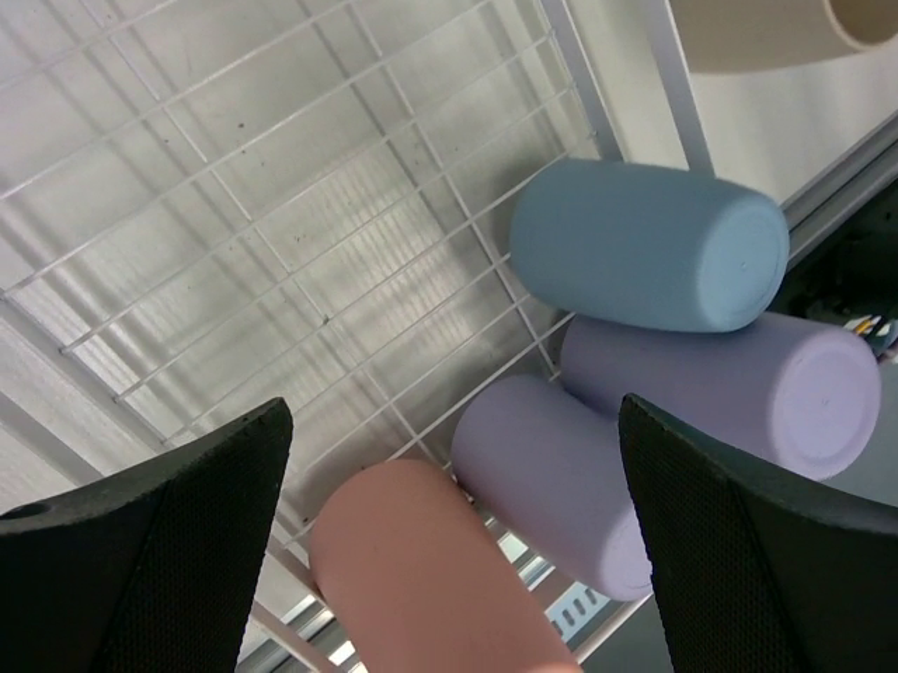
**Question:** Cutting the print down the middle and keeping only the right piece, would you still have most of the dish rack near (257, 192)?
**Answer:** no

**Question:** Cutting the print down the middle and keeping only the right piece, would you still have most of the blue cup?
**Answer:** yes

